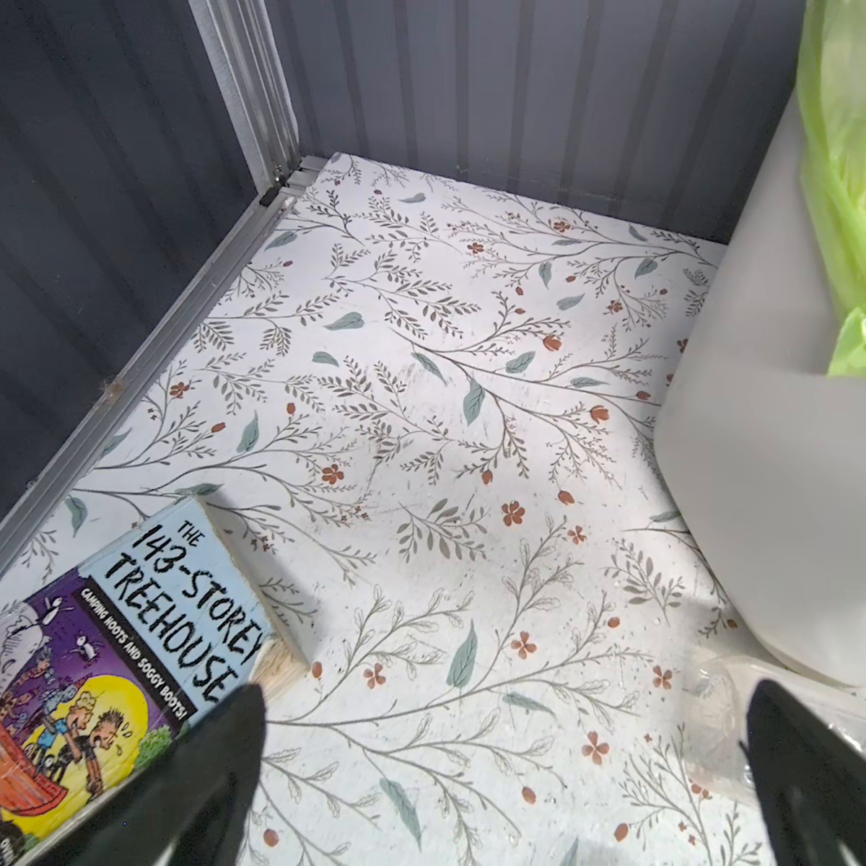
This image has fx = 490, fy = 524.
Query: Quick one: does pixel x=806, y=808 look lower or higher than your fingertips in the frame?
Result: Lower
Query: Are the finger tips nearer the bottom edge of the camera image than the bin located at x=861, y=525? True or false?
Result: True
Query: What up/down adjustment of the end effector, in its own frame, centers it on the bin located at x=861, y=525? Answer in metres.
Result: down: 0.027
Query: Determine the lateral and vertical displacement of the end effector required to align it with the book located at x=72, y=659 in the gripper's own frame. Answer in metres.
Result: left: 0.219 / down: 0.121
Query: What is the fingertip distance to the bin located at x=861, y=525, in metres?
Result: 0.170
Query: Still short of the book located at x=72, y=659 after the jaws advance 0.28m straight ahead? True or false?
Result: False
